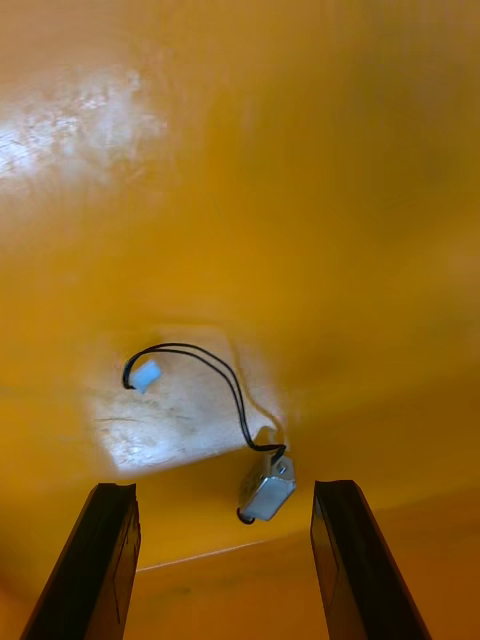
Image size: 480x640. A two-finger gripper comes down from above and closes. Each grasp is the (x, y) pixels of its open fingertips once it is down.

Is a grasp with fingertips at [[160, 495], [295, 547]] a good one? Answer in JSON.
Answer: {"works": false, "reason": "misses"}

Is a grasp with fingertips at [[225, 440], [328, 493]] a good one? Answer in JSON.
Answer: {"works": true}

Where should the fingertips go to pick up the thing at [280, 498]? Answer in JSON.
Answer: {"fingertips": [[218, 468], [304, 501]]}

